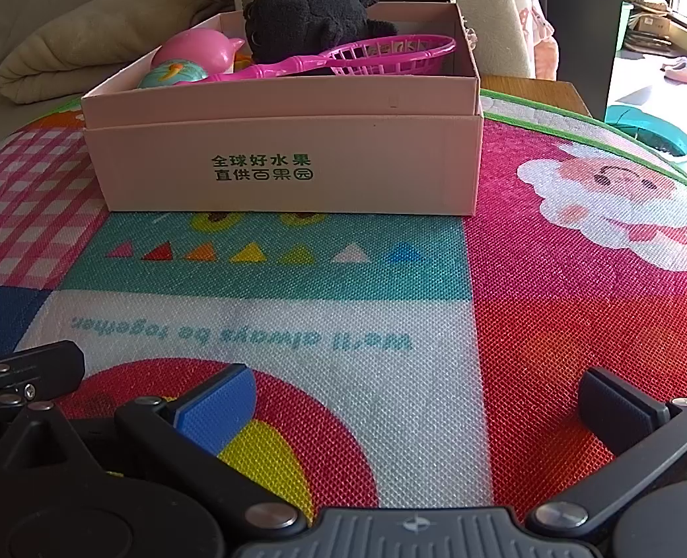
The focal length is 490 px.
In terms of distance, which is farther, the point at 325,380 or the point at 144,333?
the point at 144,333

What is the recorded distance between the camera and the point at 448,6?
325 mm

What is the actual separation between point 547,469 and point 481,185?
0.16 metres

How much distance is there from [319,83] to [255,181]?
0.06 meters

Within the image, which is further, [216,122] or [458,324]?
[216,122]

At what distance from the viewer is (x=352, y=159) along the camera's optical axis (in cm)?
21.6

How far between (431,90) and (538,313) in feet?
0.33

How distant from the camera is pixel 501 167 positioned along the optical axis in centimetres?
26.1

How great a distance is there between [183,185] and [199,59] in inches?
2.72

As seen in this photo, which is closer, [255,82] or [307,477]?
[307,477]

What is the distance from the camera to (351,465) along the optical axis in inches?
5.44

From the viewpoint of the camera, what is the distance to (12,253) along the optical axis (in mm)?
241

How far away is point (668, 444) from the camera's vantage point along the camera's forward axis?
0.211 feet

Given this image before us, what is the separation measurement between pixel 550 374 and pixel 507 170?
141 mm

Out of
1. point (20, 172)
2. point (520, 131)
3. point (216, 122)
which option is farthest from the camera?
point (20, 172)

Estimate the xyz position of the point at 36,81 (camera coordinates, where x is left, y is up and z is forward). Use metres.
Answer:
(0.551, 0.327, 0.688)

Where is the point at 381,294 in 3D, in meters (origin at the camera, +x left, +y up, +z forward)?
(-0.015, -0.006, 0.192)

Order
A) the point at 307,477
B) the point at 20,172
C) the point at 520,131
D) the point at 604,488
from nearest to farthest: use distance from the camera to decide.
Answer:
1. the point at 604,488
2. the point at 307,477
3. the point at 520,131
4. the point at 20,172

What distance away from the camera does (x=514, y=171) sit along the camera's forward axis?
25.7 cm

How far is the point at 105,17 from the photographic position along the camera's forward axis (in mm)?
636

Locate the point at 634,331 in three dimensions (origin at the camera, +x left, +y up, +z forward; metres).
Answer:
(-0.109, -0.021, 0.162)

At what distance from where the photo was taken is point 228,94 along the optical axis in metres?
0.20

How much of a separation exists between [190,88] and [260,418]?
0.15m
